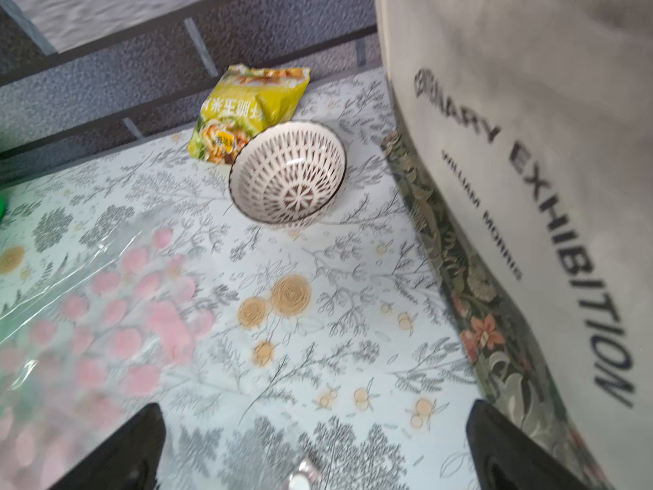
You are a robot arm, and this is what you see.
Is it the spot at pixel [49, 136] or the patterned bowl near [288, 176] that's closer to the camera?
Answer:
patterned bowl near [288, 176]
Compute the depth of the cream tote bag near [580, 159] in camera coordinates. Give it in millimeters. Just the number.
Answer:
97
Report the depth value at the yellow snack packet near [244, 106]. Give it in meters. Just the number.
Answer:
0.346
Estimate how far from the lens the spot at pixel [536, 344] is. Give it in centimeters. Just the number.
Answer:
17.4
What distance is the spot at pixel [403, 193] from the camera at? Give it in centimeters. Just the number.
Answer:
32.0
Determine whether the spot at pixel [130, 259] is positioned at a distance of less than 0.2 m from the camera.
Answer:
nope
